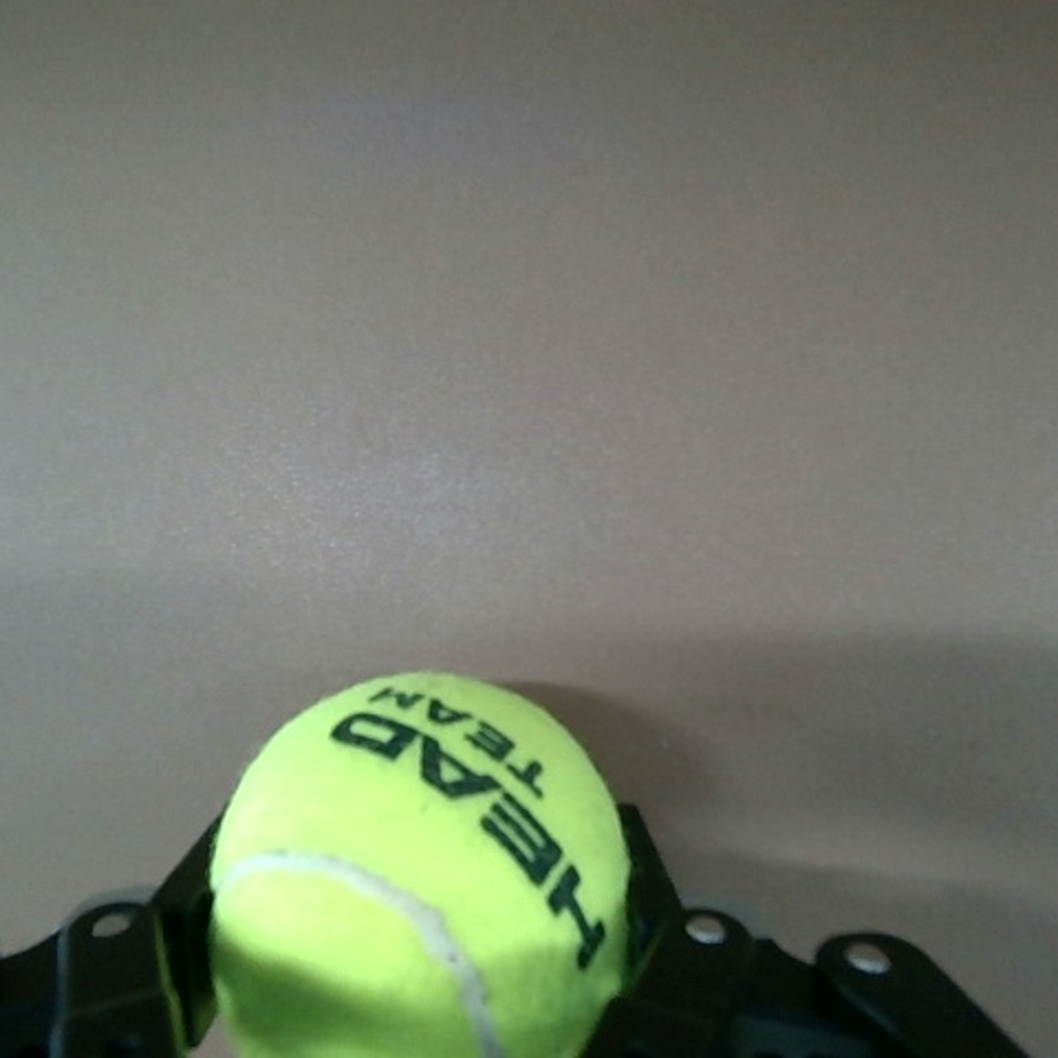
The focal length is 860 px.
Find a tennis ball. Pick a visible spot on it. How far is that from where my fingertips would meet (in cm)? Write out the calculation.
Where the fingertips would meet: pixel (438, 843), depth ≈ 16.4 cm
Tennis ball: pixel (424, 865), depth ≈ 11.0 cm
Forward = object depth - fingertip depth = 11.0 - 16.4 = -5.4 cm
Right of the fingertips ≈ 0.2 cm
Down from the fingertips ≈ -1.7 cm
Distance = sqrt(forward^2 + right^2 + down^2) = sqrt((-5.4)^2 + 0.2^2 + (-1.7)^2) = 5.7 cm
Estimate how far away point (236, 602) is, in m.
0.182
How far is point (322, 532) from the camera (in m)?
0.179
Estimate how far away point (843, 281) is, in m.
0.163
